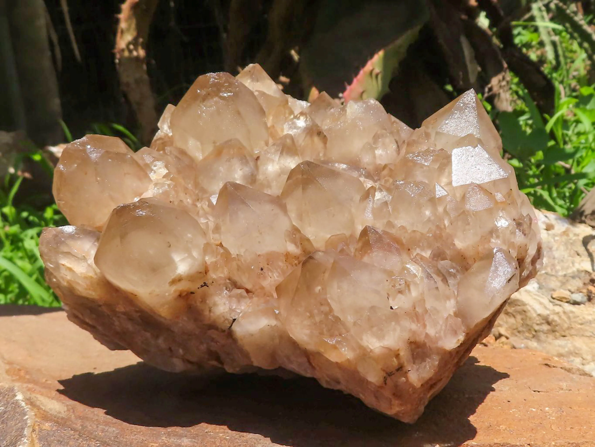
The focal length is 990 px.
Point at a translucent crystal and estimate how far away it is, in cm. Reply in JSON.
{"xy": [293, 240], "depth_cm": 32.0}
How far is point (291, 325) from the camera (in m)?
0.30
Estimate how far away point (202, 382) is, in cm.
36.6
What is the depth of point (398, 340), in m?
0.29
